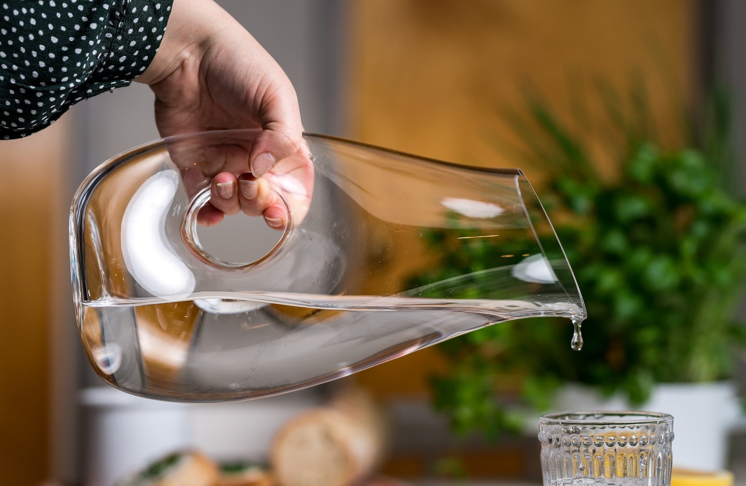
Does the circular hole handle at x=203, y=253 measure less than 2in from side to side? No
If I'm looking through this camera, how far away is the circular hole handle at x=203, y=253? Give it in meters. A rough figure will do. 0.64m
